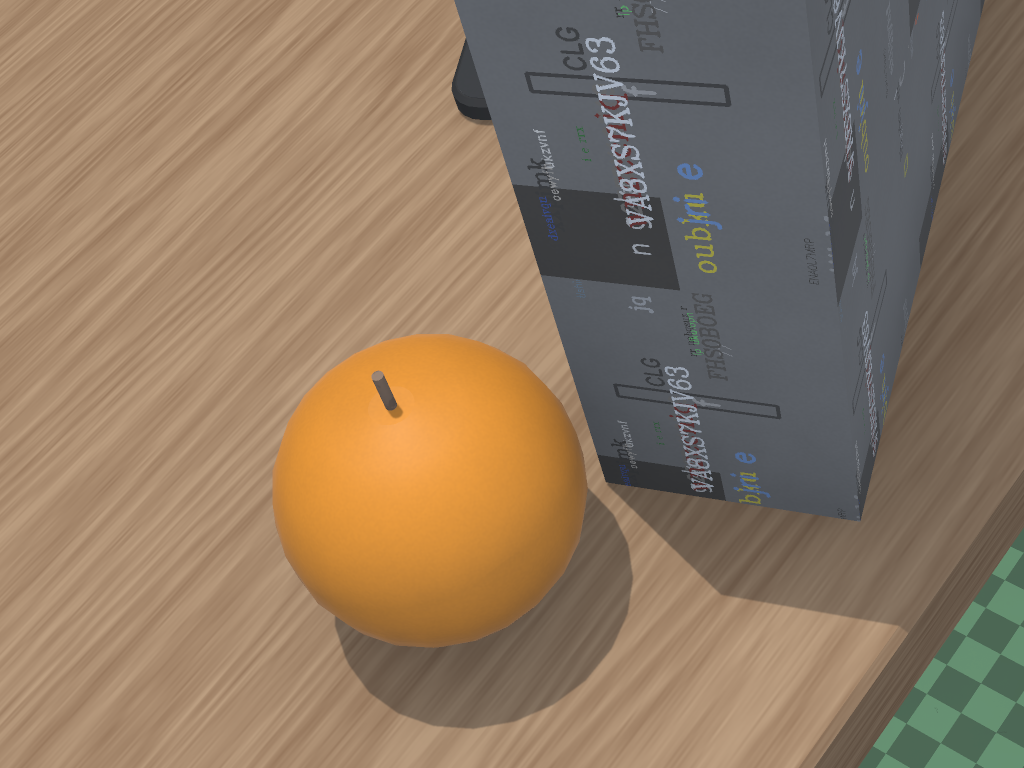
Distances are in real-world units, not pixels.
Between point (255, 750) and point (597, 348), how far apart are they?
11.8 centimetres

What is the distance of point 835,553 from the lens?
373mm

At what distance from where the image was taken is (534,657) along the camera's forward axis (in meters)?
0.374

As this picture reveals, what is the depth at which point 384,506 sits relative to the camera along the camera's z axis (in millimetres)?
336

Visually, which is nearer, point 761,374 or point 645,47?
point 645,47

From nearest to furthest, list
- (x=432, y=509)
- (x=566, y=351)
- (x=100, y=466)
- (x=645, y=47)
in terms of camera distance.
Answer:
(x=645, y=47) → (x=432, y=509) → (x=566, y=351) → (x=100, y=466)

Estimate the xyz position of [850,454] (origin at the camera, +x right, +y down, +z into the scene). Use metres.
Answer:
(0.071, 0.015, 0.356)

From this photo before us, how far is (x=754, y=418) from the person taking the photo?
0.356 metres

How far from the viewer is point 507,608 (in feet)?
1.150

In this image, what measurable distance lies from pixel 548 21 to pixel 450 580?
4.60 inches

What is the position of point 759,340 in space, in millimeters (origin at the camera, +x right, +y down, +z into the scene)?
(49, -9, 333)

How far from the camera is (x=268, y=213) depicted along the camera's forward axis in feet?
1.566

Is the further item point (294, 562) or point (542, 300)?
point (542, 300)

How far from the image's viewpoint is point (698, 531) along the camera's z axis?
1.261ft

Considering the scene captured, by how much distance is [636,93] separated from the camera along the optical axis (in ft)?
0.943

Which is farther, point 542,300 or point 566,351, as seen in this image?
point 542,300

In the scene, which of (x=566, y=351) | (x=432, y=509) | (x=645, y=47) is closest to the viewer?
(x=645, y=47)

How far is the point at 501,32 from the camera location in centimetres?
28.6

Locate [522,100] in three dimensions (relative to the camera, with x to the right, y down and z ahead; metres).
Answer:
(0.002, -0.050, 0.298)

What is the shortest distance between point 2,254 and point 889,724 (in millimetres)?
921

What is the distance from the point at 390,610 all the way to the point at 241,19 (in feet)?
0.834

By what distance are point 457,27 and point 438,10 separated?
0.036 ft

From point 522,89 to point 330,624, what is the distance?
0.150 metres
